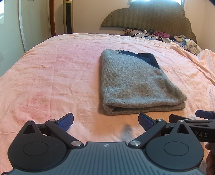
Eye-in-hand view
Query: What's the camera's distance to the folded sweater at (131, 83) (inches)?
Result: Maybe 8.3 inches.
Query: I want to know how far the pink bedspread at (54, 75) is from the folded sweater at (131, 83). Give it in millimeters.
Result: Somewhere around 217 millimeters.
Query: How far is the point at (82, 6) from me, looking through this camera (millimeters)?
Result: Close to 1005 millimeters.
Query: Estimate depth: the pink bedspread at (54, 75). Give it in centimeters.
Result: About 26.5 centimeters.
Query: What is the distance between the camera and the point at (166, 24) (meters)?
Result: Around 1.177 meters.
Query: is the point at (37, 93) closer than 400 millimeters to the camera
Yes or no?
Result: yes
